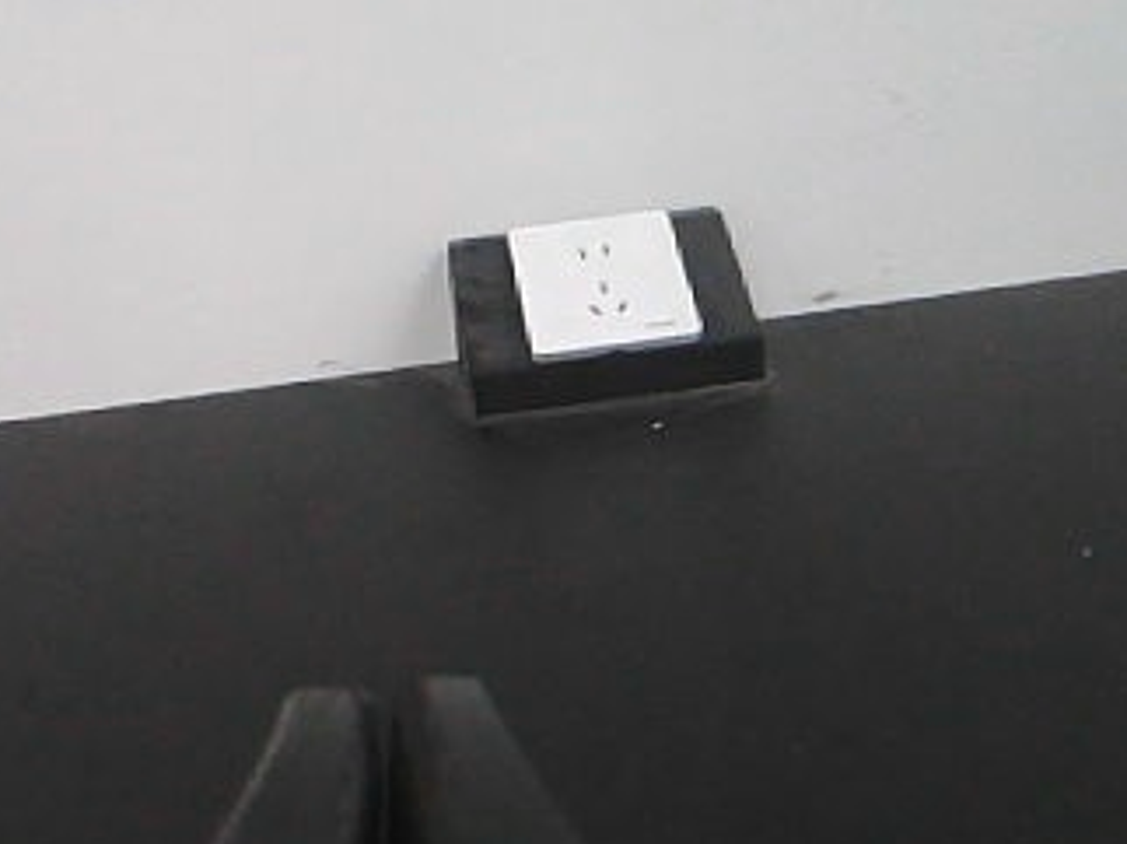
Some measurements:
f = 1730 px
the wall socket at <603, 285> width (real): 8.5 cm
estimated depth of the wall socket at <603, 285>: 87.4 cm
